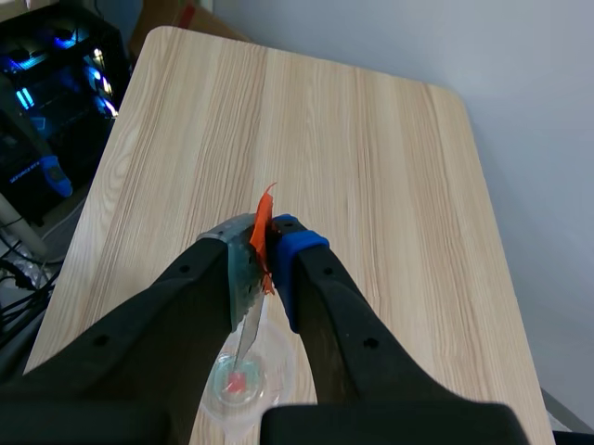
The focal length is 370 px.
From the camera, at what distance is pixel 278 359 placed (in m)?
0.416

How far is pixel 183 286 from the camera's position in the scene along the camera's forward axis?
0.268ft

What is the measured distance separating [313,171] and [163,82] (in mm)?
278

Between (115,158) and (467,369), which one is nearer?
(467,369)

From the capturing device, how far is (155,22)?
955 mm

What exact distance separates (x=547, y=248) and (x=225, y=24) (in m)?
0.933

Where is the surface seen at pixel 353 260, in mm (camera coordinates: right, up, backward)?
(69, -55, -498)

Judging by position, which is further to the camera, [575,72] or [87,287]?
[575,72]

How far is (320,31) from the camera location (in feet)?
2.713

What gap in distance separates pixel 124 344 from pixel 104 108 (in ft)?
4.491

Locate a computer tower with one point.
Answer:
(58, 56)

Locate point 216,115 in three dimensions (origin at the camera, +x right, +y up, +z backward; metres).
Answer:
(-0.134, 0.164, -0.566)

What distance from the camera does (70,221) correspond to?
1163mm

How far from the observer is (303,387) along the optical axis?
40.9cm

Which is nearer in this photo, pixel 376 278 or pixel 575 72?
pixel 376 278

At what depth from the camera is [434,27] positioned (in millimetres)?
676

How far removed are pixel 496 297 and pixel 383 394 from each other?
54.2 cm

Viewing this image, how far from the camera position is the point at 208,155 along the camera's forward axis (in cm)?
52.7
